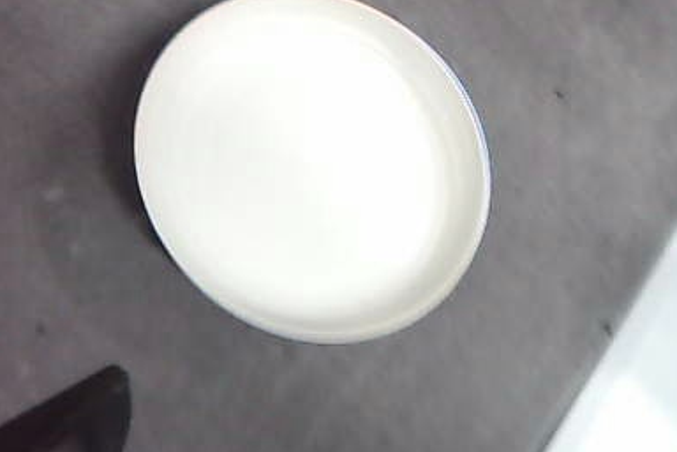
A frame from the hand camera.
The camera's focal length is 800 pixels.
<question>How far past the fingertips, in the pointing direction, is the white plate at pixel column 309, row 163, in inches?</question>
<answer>13.3</answer>
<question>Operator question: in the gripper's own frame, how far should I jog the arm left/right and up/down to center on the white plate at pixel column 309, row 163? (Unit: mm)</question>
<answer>left 71, down 77</answer>
